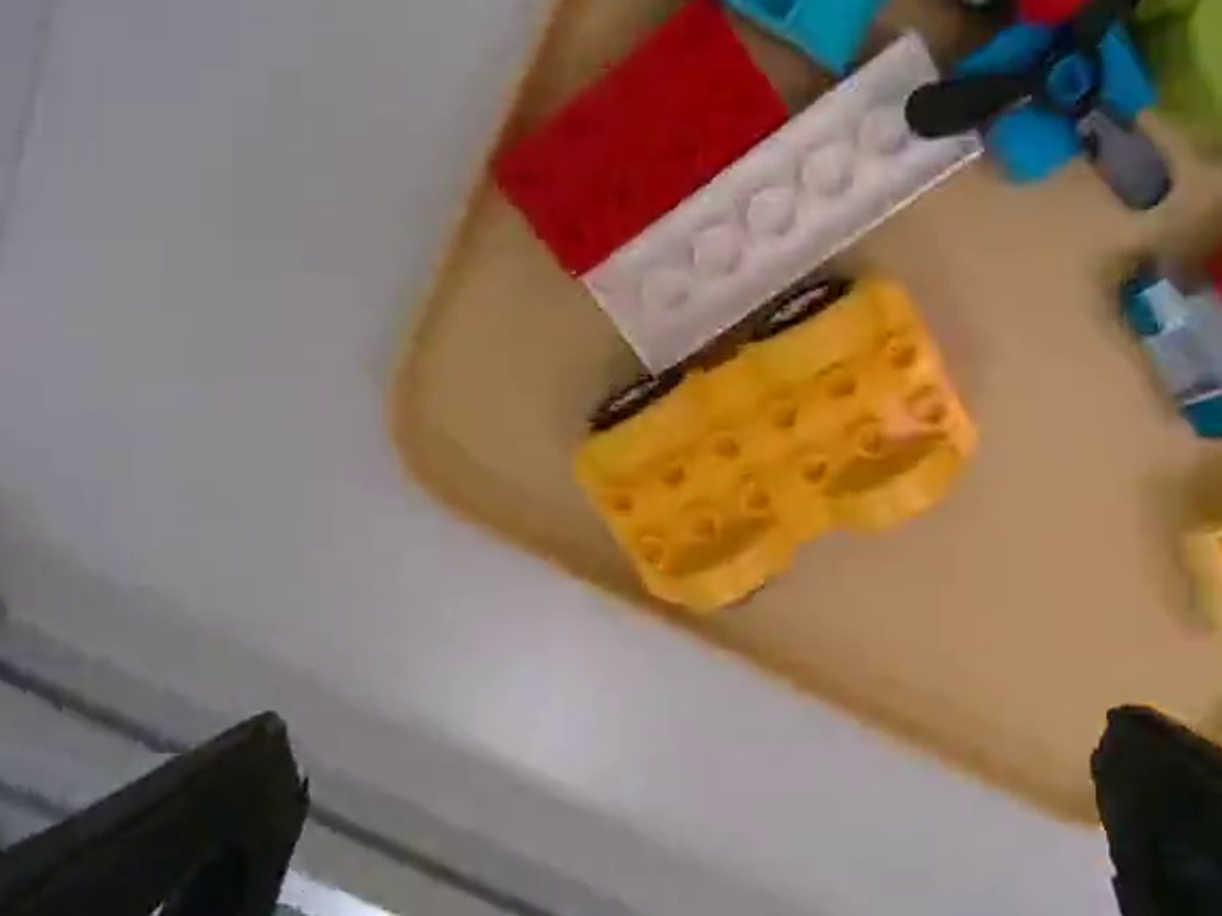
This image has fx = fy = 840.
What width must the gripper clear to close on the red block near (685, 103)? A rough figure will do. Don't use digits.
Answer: Three centimetres.
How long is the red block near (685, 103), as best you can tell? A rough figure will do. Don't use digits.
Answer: Seven centimetres.
